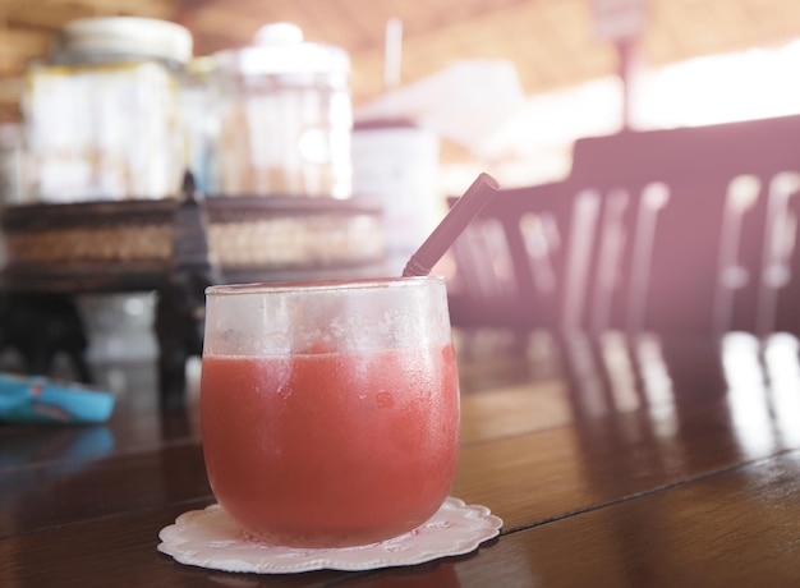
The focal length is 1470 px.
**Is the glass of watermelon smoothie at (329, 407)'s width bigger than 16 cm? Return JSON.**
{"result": false}

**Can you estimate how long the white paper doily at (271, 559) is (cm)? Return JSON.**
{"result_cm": 11.6}

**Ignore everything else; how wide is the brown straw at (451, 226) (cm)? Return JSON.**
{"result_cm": 0.8}

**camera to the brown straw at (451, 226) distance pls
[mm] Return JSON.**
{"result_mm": 529}

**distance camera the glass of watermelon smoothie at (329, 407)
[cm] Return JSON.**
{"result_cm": 49.3}

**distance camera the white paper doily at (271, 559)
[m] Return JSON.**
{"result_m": 0.488}

